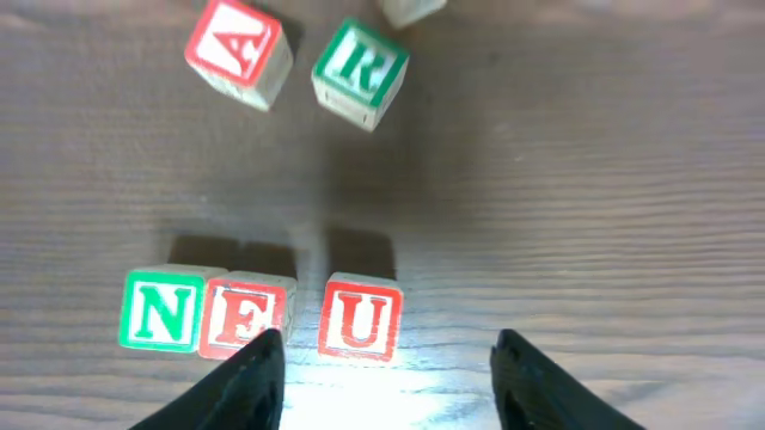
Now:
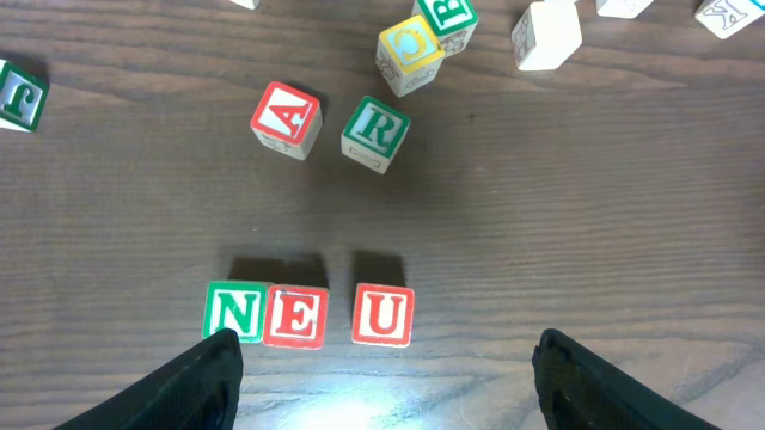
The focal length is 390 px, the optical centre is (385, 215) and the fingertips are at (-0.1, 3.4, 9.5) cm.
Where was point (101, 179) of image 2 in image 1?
[2, 128]
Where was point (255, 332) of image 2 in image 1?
[188, 339]
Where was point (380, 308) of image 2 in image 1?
[356, 313]
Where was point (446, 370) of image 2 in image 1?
[443, 386]
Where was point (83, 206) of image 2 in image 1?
out of view
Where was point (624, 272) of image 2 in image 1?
[685, 270]
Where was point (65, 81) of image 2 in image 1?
out of view
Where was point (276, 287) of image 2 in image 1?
[218, 280]
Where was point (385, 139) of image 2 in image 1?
[371, 82]
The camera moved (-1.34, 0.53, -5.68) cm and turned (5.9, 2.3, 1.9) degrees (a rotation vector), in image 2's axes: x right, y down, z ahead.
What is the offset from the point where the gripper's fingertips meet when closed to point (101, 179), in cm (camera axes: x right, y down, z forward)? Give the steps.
In image 1: (2, 128)
Lens distortion: small
Corrected for the turn = (2, 128) rotated by (-5.9, -2.3, -1.9) degrees = (-25, 180)
Shift in x = -25 - 101 = -126 px
Pixels from centre = -25 - 385 = -410 px
Depth = (focal length × move right - pixels from centre × move ahead) / shift = (390 × (-1.34) - (-410) × (-5.68)) / (-126) = (-522.6 - 2328.8) / (-126) = -2851.4 / (-126) = 22.6 cm
Right of the camera ≈ -16.7 cm
Down from the camera ≈ -2.1 cm
From the fingertips = (right, down, depth) - fingertips = (-16.7, -2.1, 22.6) - (-0.1, 3.4, 9.5) = (-16.6, -5.5, 13.1) cm
Between the fingers? no
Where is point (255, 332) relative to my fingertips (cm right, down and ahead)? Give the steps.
In image 1: (188, 339)
Lens distortion: small
Corrected for the turn = (188, 339) rotated by (-5.9, -2.3, -1.9) degrees = (165, 395)
Shift in x = 165 - 255 = -90 px
Pixels from centre = 165 - 385 = -220 px
Depth = (focal length × move right - pixels from centre × move ahead) / shift = (390 × (-1.34) - (-220) × (-5.68)) / (-90) = (-522.6 - 1249.6) / (-90) = -1772.2 / (-90) = 19.7 cm
Right of the camera = (x - centre x) × depth / focal length = (255 - 385) × 19.7 / 390 = -6.6 cm
Down from the camera = (y - centre y) × depth / focal length = (332 - 215) × 19.7 / 390 = 5.9 cm
From the fingertips = (right, down, depth) - fingertips = (-6.6, 5.9, 19.7) - (-0.1, 3.4, 9.5) = (-6.5, 2.5, 10.2) cm
Between the fingers? no
